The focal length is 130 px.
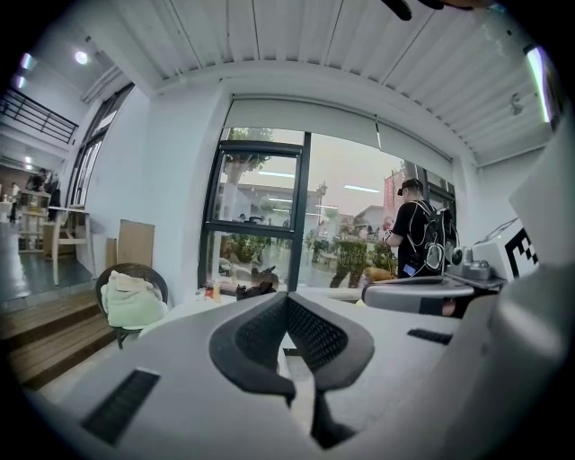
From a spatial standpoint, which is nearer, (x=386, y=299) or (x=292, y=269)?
(x=386, y=299)

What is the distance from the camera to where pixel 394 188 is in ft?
4.25

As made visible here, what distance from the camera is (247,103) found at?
3.887ft

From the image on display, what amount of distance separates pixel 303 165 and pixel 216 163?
0.87m

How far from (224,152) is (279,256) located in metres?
1.22

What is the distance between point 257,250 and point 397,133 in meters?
2.22

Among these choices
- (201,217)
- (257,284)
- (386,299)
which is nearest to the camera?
(386,299)

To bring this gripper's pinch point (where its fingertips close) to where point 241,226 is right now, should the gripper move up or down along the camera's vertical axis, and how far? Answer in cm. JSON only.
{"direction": "up", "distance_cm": 5.6}

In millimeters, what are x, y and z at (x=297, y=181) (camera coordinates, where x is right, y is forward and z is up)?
(121, 1230, 426)

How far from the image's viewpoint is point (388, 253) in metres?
1.29

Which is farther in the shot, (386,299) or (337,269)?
(337,269)

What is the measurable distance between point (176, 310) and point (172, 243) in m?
0.53

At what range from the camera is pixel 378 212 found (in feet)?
4.24

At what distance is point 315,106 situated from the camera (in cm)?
118.9

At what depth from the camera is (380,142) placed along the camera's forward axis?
1.20 metres

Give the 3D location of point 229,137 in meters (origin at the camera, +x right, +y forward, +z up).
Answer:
(-0.598, 1.245, 0.977)

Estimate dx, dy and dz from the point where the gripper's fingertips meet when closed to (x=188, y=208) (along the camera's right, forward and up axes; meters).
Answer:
(-0.785, 0.840, 0.201)

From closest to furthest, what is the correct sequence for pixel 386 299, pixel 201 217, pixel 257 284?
pixel 386 299
pixel 201 217
pixel 257 284

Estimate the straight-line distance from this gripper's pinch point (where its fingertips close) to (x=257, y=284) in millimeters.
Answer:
1322

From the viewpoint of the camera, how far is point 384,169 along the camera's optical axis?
1293 mm

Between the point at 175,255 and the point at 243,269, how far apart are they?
631 mm

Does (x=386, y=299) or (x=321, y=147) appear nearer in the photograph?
(x=386, y=299)

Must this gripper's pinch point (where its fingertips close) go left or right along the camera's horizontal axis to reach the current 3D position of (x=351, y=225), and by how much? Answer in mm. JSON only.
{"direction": "right", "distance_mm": 666}

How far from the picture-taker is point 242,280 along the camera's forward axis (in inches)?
50.85

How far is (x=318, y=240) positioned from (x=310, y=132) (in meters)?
1.09

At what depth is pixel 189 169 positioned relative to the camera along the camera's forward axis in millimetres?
927

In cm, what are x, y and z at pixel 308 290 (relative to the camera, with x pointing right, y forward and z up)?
(23.5, 125.8, -63.1)
